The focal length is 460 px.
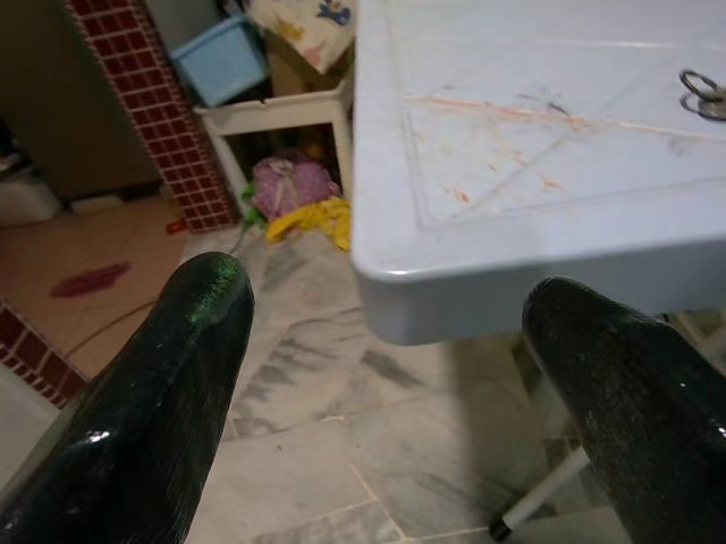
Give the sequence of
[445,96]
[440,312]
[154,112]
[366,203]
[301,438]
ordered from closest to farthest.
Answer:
1. [440,312]
2. [366,203]
3. [445,96]
4. [301,438]
5. [154,112]

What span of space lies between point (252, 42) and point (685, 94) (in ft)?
4.26

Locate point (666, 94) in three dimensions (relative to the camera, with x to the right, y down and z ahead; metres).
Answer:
(0.168, -0.101, 0.258)

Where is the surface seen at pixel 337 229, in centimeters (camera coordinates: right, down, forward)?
(-10.1, -14.0, 146.8)

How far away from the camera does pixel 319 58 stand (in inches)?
50.22

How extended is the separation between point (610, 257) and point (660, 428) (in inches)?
5.29

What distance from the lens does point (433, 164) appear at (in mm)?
245

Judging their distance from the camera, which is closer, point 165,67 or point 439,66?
point 439,66

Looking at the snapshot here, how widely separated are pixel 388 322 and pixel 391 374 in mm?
862

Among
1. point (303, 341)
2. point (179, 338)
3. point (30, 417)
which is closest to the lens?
point (179, 338)

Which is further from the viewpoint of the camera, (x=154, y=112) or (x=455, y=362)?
(x=154, y=112)

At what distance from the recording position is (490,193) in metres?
0.22

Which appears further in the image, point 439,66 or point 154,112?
point 154,112

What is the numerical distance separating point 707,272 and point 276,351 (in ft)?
3.47

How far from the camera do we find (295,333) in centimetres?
118.8

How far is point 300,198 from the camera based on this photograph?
59.64 inches

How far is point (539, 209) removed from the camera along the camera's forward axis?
0.668 ft

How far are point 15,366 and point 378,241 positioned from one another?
0.69 meters

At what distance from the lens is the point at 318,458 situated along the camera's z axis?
92.9 cm

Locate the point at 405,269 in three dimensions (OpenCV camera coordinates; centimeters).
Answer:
(1.5, -0.2, 19.1)

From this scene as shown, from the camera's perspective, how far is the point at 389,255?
0.20m

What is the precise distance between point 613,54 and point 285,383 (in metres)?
0.94

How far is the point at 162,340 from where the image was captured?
67 millimetres
